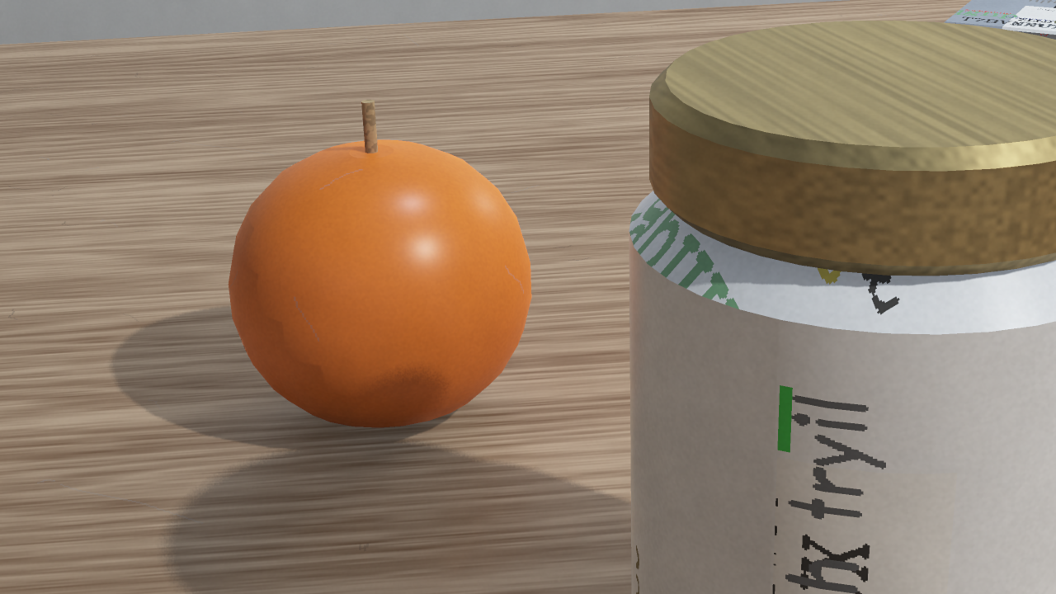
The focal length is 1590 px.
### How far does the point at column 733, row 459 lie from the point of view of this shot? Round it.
19 cm.

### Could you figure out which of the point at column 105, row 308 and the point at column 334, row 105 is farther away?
The point at column 334, row 105.

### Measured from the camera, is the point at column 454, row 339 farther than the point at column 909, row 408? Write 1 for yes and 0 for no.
1

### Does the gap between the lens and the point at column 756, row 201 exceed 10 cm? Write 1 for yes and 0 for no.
1

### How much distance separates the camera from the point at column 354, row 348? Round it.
29 cm.

